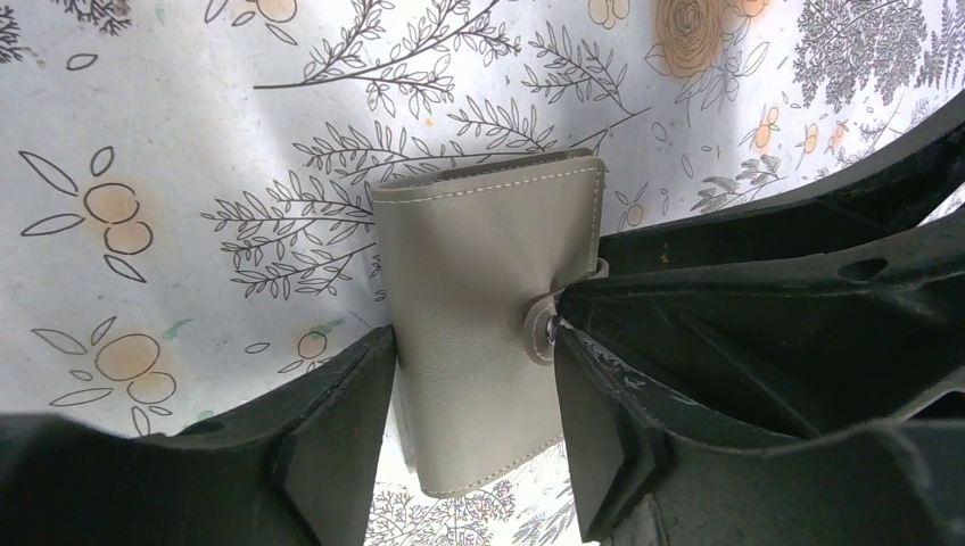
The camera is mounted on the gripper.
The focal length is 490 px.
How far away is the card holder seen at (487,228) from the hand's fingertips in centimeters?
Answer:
3.6 centimeters
